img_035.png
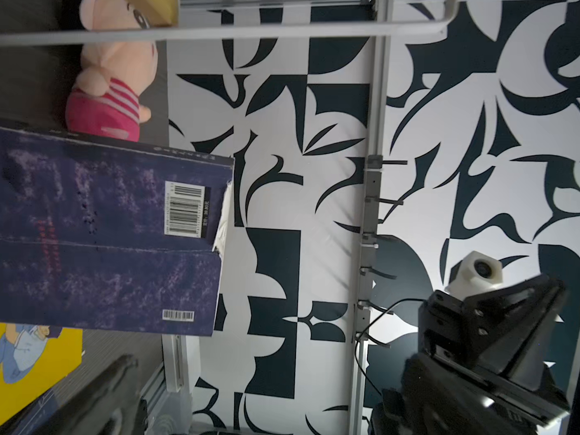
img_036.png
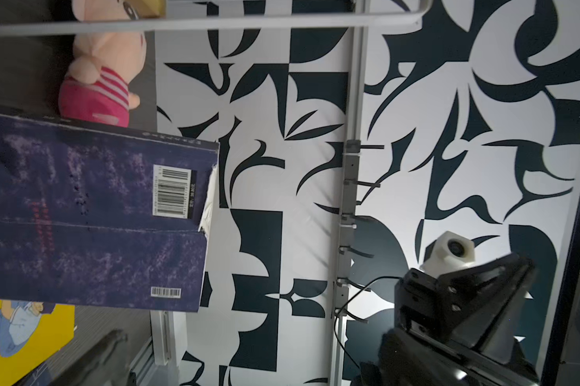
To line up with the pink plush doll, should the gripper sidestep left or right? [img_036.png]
left

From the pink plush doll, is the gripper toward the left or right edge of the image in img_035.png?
right

